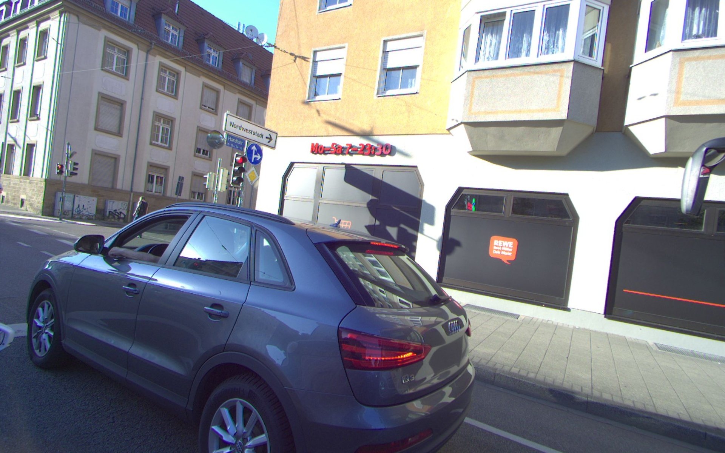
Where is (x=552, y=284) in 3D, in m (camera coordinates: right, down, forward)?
(4.20, 1.02, 8.31)

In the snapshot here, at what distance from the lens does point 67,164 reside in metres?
20.2

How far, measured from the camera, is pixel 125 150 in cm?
2424

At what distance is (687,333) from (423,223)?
5.71 m

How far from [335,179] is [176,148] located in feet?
68.1

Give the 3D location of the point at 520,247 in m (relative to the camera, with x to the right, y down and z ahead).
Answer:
(3.62, 0.24, 8.65)

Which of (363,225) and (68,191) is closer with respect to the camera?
(363,225)

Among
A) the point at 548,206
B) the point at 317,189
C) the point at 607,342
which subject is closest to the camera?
the point at 607,342

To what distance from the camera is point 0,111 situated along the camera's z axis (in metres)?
25.3

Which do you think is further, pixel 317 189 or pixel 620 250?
pixel 317 189

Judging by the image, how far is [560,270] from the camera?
8.25 metres

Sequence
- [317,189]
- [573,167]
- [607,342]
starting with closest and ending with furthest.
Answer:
[607,342] < [573,167] < [317,189]

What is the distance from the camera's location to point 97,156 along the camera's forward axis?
23.2 m

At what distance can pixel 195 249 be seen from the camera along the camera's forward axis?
2.67 m

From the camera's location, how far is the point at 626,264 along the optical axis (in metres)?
7.66

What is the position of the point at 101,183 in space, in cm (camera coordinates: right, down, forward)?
(-1653, -321, 2348)

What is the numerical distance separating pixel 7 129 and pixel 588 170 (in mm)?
33253

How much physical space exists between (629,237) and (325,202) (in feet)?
25.3

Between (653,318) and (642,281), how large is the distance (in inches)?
28.6

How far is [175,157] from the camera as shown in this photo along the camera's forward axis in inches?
1064

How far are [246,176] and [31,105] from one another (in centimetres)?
2186

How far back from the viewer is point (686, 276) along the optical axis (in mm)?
7201
